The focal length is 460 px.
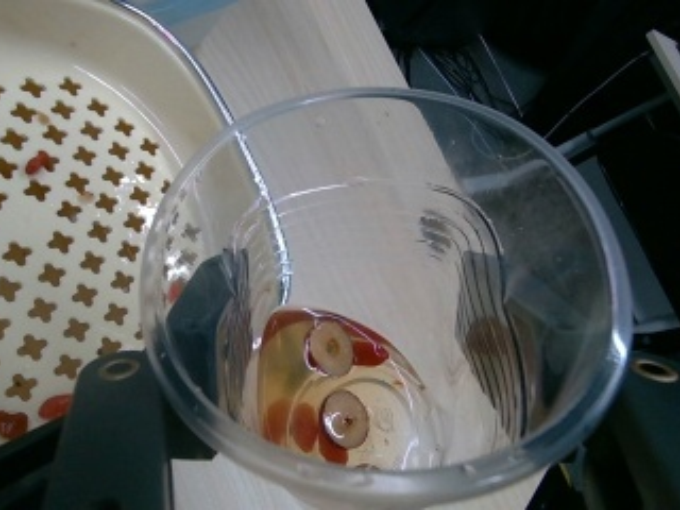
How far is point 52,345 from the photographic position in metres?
0.131

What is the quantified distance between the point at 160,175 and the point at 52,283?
5.8 centimetres

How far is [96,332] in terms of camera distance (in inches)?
5.50

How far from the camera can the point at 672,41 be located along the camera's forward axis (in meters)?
1.396

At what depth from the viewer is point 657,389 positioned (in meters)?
0.067

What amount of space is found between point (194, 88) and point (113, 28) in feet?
0.110

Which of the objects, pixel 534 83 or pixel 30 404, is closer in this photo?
pixel 30 404

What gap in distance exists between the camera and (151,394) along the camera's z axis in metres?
0.065

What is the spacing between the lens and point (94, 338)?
0.139 m

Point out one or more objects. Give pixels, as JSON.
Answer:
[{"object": "clear plastic cup", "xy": [385, 287]}]

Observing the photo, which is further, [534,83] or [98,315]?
[534,83]

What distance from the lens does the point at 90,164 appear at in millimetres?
156

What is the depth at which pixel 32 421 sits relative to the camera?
4.79 inches

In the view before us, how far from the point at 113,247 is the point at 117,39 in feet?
0.249

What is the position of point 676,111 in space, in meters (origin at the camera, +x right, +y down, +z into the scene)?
(1.050, -0.449, 1.493)

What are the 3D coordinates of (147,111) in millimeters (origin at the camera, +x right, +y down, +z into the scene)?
(-75, -56, 175)

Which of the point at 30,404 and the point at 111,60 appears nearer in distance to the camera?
the point at 30,404

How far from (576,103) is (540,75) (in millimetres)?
264
